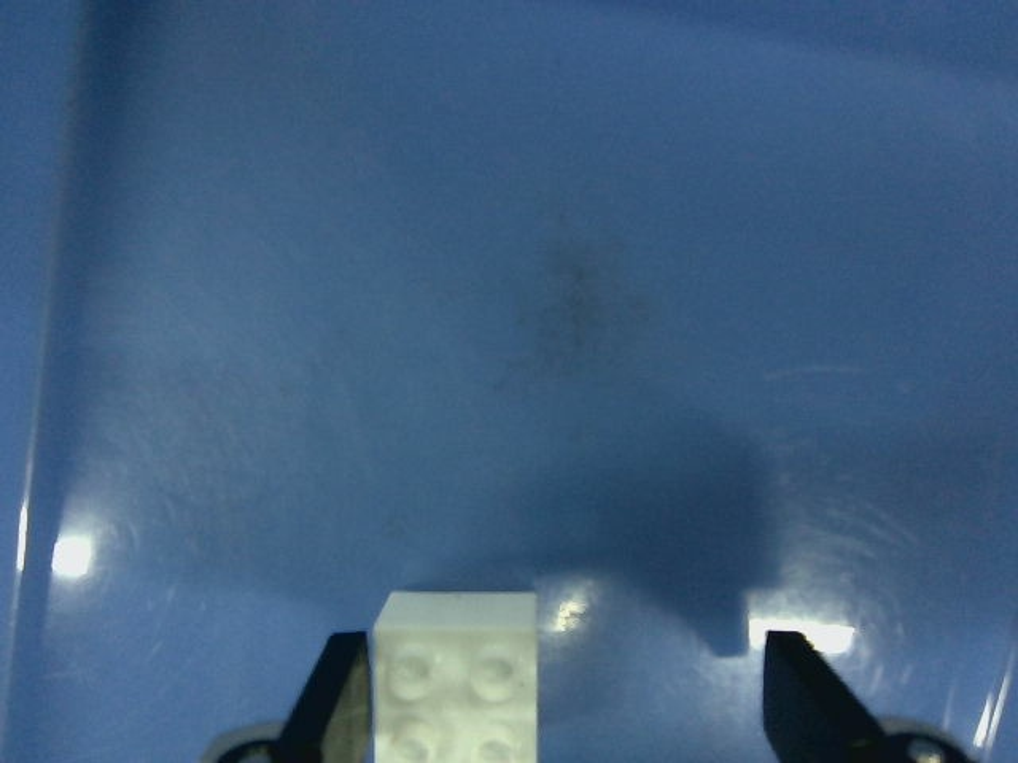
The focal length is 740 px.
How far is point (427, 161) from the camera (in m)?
0.160
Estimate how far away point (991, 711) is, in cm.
16.6
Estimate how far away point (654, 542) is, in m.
0.166
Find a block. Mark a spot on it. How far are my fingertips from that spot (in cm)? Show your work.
Where the fingertips would meet: pixel (570, 648), depth ≈ 16.0 cm
Block: pixel (454, 671), depth ≈ 14.9 cm
Ahead = object depth − fingertip depth = 14.9 − 16.0 = -1.1 cm
Right of the fingertips ≈ -2.4 cm
Down from the fingertips ≈ 0.1 cm
Distance = √(ahead² + right² + down²) = √((-1.1)² + (-2.4)² + 0.1²) = 2.6 cm
